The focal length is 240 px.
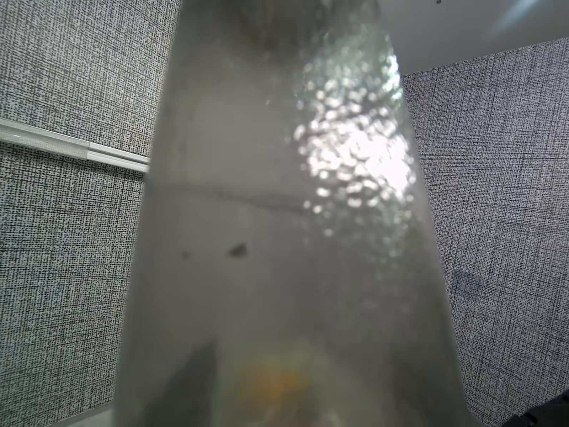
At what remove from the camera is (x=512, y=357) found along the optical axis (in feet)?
1.706

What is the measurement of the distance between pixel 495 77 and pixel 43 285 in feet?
3.627

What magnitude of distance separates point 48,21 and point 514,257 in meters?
1.006

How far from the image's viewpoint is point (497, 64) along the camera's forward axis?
0.614 meters

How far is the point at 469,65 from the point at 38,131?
99.1 centimetres

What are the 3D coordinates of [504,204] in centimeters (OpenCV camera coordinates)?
(55.7, -2.2, 56.8)

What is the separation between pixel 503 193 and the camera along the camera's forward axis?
572 mm

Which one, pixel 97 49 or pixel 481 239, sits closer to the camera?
pixel 97 49

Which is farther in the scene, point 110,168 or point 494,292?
point 494,292

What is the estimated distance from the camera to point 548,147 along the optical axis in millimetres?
527

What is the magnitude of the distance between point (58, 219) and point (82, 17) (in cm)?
31.8

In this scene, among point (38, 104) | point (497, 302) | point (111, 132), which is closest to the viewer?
point (38, 104)

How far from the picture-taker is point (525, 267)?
525 mm

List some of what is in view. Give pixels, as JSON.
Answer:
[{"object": "grey bottle", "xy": [238, 250]}]

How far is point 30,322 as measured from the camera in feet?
1.415

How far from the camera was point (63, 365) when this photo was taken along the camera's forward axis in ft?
1.535

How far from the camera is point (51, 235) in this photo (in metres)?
0.437

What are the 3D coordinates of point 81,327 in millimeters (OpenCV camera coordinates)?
(-390, 207, 482)
